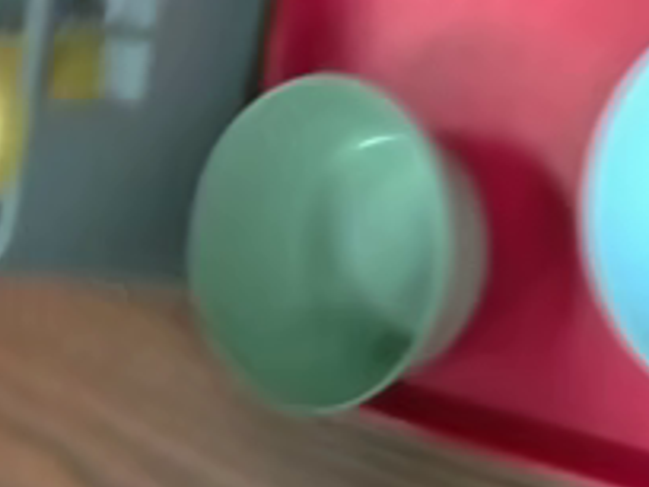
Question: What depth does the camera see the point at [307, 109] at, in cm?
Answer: 38.7 cm from the camera.

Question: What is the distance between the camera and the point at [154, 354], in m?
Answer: It's about 0.492 m away.

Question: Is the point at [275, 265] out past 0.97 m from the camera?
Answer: no

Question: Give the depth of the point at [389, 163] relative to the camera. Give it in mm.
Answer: Close to 398 mm.

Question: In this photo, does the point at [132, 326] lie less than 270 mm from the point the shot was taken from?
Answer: no

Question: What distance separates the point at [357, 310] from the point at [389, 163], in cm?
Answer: ~5.9 cm

